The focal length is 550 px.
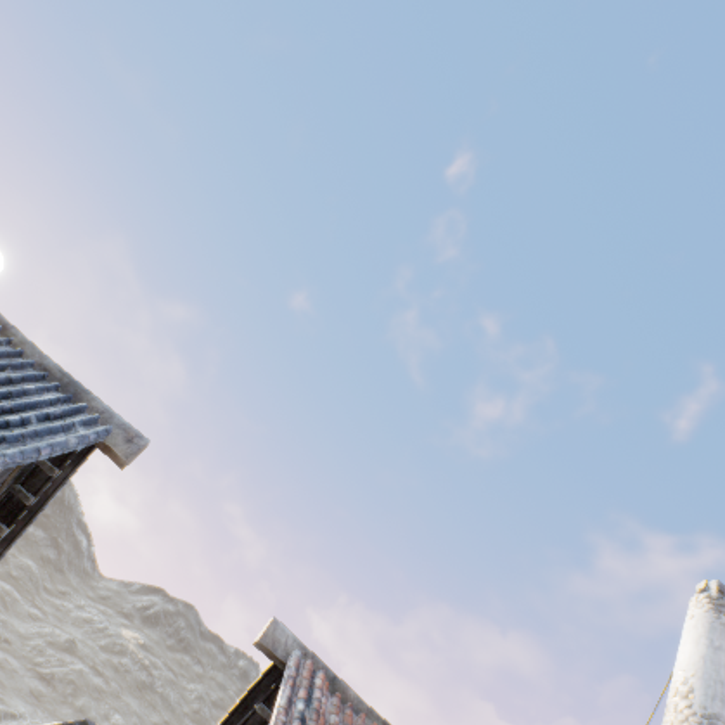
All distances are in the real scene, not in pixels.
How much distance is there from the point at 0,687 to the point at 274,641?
165 feet

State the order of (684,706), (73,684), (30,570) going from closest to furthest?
(684,706)
(73,684)
(30,570)

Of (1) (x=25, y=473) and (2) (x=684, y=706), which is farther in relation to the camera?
(2) (x=684, y=706)

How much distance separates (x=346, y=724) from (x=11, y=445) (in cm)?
465

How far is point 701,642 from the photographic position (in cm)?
979

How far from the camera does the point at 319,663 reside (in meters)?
6.31

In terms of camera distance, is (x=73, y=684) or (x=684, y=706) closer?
(x=684, y=706)

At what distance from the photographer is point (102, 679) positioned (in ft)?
198

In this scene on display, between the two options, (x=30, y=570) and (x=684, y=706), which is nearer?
(x=684, y=706)

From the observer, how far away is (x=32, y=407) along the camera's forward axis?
5138 mm

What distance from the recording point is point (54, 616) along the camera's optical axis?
67.1m

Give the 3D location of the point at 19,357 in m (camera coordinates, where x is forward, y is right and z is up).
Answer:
(5.81, -3.85, 0.04)

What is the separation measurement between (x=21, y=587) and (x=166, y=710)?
2698 cm

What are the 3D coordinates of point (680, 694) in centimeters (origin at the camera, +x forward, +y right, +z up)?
(912, 513, -550)

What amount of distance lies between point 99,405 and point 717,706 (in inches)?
404

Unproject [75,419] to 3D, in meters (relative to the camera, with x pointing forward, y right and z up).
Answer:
(5.47, -3.05, -0.62)

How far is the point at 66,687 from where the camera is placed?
50.5 meters

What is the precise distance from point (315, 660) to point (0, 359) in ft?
16.4

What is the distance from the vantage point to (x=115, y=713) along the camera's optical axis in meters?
54.7

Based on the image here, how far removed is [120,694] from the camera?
60987mm

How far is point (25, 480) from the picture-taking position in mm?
5792

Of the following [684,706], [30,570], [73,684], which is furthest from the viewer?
[30,570]

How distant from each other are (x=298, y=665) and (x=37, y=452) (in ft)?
12.3
